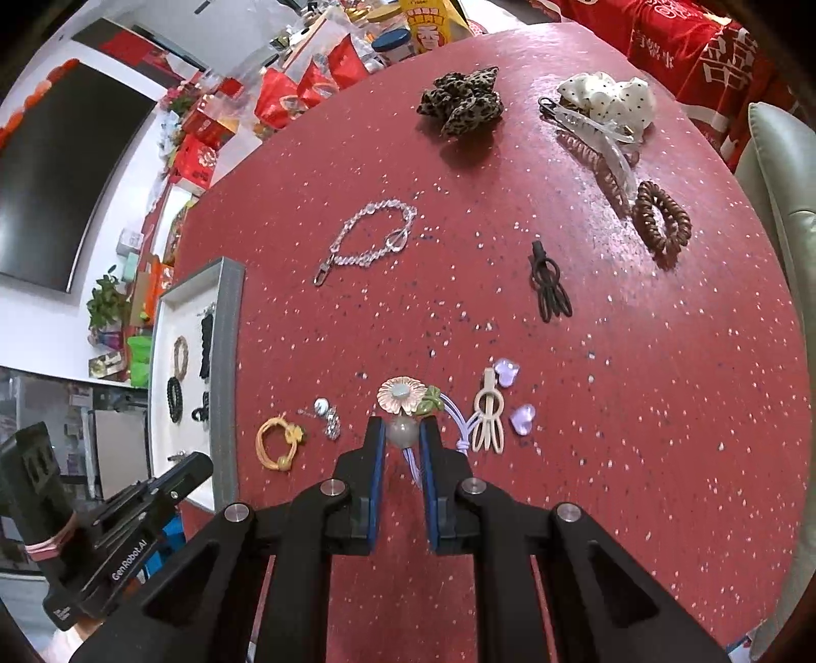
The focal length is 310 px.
> Suppose the flower charm near (403, 392) was accidentally set down in the black clip near (554, 300)'s spot. To return it, should it go right or left in this view?
Left
> If the black clip near (554, 300) were pushed to the left in the image, would it end up nearer the photo's centre?
Yes
